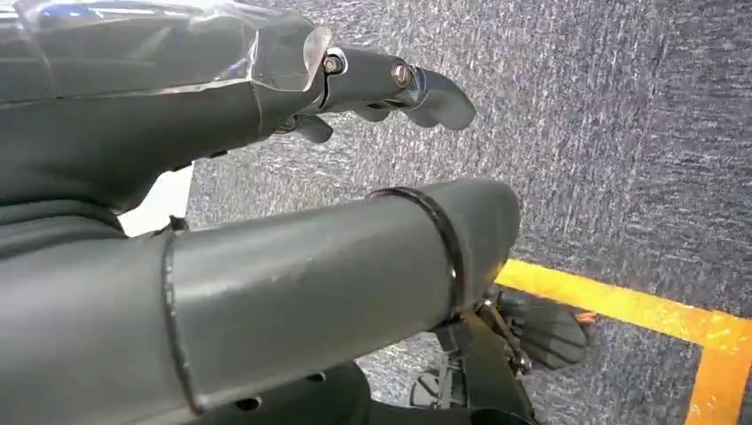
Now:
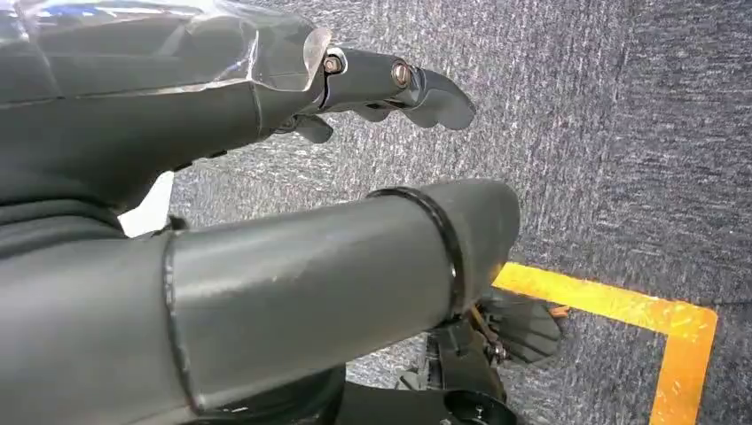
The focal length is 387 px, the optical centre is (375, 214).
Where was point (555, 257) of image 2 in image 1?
[582, 260]
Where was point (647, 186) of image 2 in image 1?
[685, 188]
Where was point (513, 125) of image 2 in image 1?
[540, 122]
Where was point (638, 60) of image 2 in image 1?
[678, 53]
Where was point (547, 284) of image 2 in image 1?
[573, 289]
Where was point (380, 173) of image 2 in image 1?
[400, 169]
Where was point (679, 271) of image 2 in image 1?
[718, 279]
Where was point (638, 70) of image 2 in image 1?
[678, 64]
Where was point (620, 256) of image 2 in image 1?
[652, 261]
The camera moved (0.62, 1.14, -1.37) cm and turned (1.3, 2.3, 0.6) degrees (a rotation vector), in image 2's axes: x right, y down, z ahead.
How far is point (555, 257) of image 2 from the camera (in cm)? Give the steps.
Same point in image 1: (582, 260)
Lens distortion: small
Corrected for the turn = (582, 260) rotated by (-1.3, -2.3, -0.6) degrees = (563, 266)
Shift in y = 266 - 257 = 9 px, too small to triangulate
Depth by eye ≈ 55.9 cm
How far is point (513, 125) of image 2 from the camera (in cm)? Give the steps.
Same point in image 1: (540, 122)
Lens distortion: small
Corrected for the turn = (540, 122) rotated by (-1.3, -2.3, -0.6) degrees = (520, 131)
Shift in x = 520 - 513 = 7 px, too small to triangulate
Depth by eye ≈ 60.4 cm
